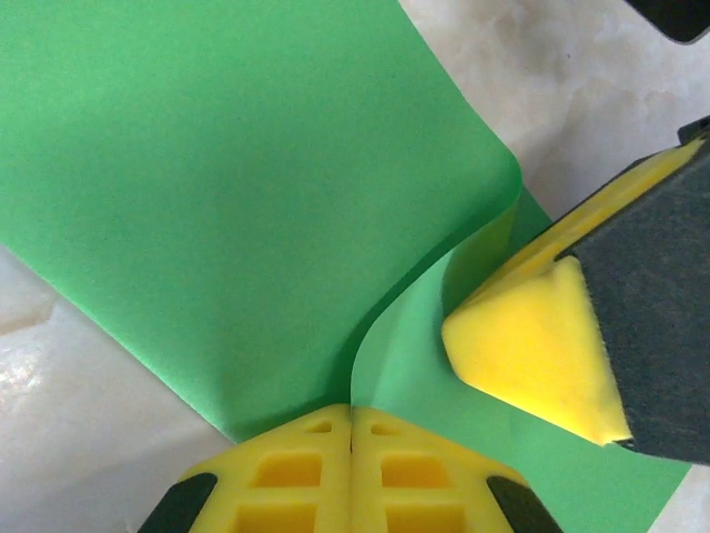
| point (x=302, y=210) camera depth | 94 mm. |
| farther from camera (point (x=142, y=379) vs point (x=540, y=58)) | Point (x=540, y=58). |
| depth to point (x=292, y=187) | 93 mm. |
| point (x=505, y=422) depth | 115 mm. |
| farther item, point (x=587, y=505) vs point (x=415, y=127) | Point (x=587, y=505). |
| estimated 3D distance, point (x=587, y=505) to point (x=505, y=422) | 44 mm. |
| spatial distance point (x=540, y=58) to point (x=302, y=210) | 92 mm. |
